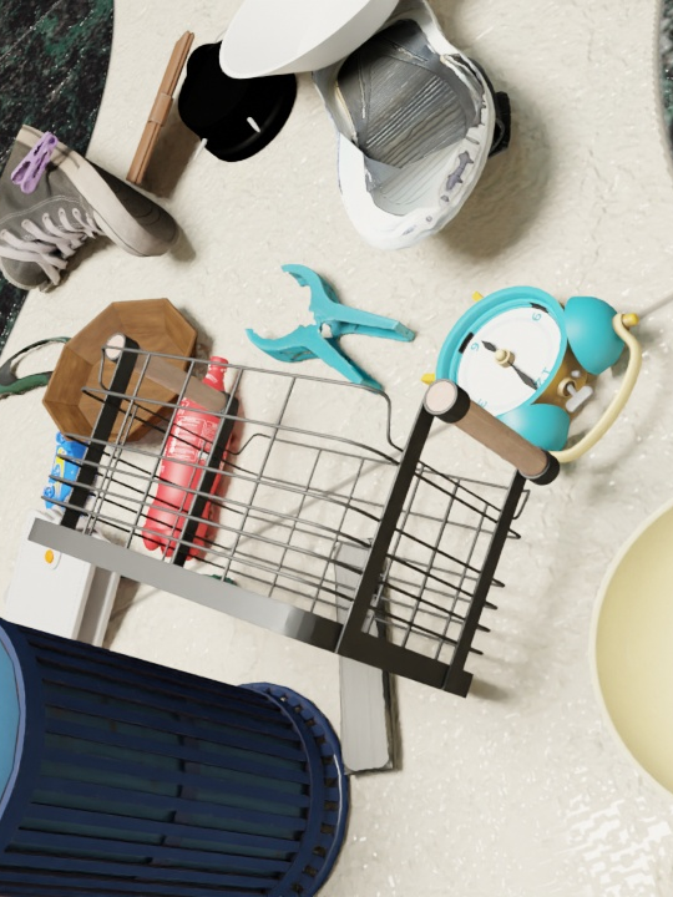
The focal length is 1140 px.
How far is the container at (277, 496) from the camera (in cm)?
61.3
